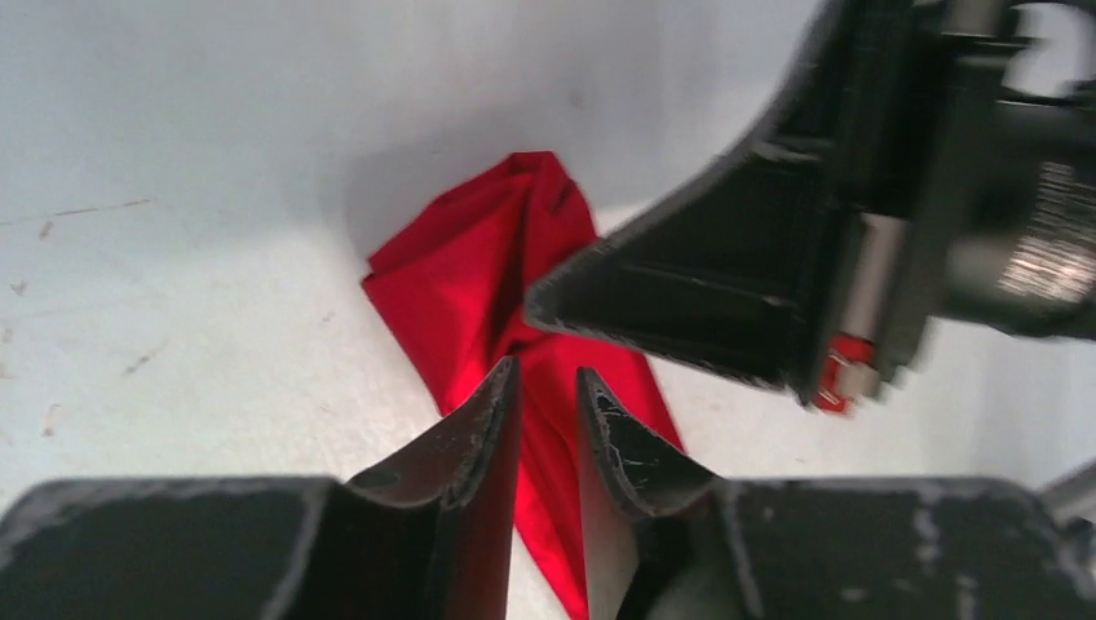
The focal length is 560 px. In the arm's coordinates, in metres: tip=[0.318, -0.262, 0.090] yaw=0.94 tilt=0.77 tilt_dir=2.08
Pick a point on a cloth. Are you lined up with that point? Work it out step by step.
Cloth: pixel (504, 225)
Spot straight below the gripper: (489, 334)
Offset right in the picture ≈ 0.007 m
Offset up in the picture ≈ 0.038 m
Picture right, in the arm's axes = (cos(yaw), sin(yaw)) = (cos(0.94), sin(0.94)) = (0.590, 0.808)
Picture up, in the arm's axes = (-sin(yaw), cos(yaw)) = (-0.808, 0.590)
Move = offset right · picture right + offset up · picture up = 0.007 · (0.590, 0.808) + 0.038 · (-0.808, 0.590) = (-0.027, 0.028) m
Goal = tip + move = (0.318, -0.262) + (-0.027, 0.028) = (0.291, -0.234) m
Distance to move = √((-0.027)² + 0.028²) = 0.039 m
Lined up (within 0.02 m)? 0.039 ≥ 0.02, so no
